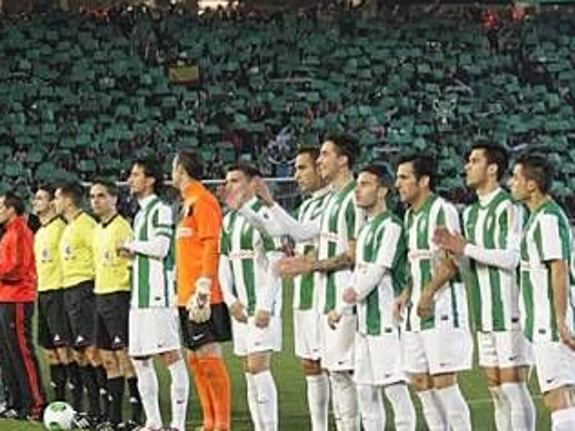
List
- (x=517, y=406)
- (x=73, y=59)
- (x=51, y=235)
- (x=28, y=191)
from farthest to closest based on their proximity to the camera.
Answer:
(x=73, y=59)
(x=28, y=191)
(x=51, y=235)
(x=517, y=406)

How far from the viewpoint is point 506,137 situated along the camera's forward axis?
53403 millimetres

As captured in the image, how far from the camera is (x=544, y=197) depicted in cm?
1357

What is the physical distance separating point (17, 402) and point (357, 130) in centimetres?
3273

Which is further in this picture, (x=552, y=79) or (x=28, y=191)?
(x=552, y=79)

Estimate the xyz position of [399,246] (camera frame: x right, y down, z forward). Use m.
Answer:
(0.83, 0.23, 14.70)

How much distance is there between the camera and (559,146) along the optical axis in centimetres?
5329

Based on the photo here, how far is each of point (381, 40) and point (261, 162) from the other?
33.2 feet

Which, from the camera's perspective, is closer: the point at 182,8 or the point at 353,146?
the point at 353,146

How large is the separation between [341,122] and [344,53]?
435 cm

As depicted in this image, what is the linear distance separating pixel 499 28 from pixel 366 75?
6200mm

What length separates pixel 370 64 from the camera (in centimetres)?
5565

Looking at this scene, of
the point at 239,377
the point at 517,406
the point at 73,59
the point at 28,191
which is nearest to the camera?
the point at 517,406

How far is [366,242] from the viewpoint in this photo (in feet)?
48.6

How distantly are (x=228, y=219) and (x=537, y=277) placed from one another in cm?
421

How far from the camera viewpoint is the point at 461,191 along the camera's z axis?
4425 cm

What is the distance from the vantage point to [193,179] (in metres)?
16.8

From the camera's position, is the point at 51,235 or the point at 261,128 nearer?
the point at 51,235

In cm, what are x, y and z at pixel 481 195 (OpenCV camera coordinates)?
(139, -14, 1422)

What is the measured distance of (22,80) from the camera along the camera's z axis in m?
50.2

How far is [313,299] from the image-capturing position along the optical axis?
52.3ft

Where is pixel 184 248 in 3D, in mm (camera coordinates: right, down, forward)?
(-874, 279, 16779)

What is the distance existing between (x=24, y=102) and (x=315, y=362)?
34.4 meters
